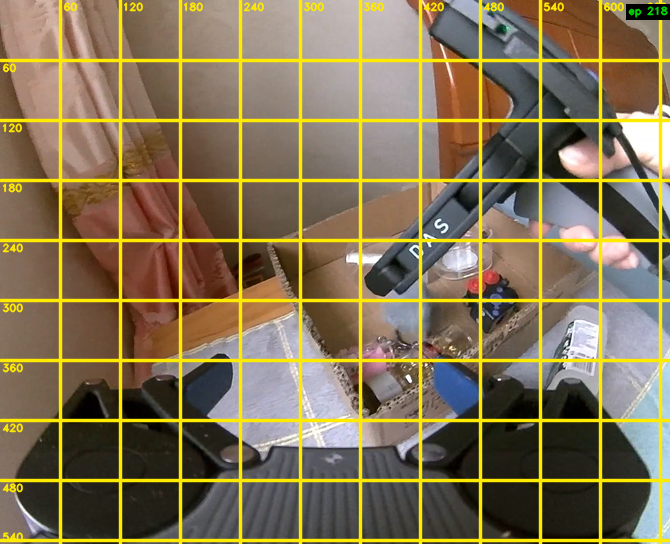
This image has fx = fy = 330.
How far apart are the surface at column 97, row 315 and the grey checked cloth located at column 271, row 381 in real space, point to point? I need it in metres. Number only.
0.434
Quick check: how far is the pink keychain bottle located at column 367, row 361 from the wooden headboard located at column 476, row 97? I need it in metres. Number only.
0.764
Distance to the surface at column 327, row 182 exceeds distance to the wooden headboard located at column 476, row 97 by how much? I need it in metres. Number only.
0.235
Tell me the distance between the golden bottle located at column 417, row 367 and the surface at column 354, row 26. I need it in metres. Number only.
0.852
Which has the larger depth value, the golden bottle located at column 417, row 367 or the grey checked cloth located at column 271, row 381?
grey checked cloth
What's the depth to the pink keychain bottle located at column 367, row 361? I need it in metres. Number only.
0.261
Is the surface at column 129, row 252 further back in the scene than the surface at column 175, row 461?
Yes
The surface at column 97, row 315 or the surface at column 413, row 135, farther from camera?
surface at column 413, row 135
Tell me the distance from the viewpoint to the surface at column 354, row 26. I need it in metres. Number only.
0.683
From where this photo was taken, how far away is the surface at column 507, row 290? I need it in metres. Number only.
0.293
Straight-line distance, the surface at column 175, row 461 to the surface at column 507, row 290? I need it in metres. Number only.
0.317
